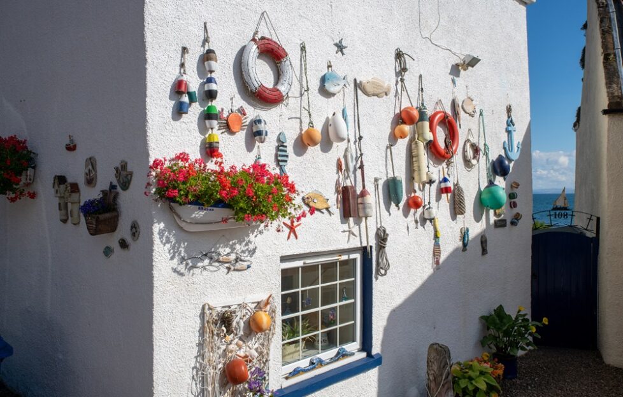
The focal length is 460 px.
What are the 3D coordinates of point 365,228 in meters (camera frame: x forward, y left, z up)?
(4.96, -0.58, -0.32)

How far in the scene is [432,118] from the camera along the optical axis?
18.8 feet

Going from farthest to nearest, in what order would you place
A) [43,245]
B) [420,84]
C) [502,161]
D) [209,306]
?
[502,161] > [420,84] > [43,245] > [209,306]

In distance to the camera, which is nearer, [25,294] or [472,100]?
[25,294]

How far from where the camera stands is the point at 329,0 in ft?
15.4

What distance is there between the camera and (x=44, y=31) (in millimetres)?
4750

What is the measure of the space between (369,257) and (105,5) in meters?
3.46

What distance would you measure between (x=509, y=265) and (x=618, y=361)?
204cm

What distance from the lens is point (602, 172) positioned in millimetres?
7426

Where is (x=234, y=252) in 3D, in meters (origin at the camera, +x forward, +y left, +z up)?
(3.89, 0.65, -0.46)

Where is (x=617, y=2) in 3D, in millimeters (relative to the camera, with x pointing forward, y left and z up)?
(9000, -5946, 3805)

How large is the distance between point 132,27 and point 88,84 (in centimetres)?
89

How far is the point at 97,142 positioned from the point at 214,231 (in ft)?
4.40

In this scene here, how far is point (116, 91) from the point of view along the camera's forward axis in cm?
380

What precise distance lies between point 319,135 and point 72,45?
247cm

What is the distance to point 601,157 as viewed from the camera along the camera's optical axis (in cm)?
764

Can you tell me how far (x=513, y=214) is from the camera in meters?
7.40

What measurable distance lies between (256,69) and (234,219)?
1379 mm

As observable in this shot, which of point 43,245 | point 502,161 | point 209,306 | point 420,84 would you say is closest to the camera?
point 209,306

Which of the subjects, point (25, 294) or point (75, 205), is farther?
point (25, 294)

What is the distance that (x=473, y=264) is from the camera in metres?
6.53

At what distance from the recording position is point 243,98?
4.00 meters

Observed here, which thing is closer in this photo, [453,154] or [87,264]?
[87,264]
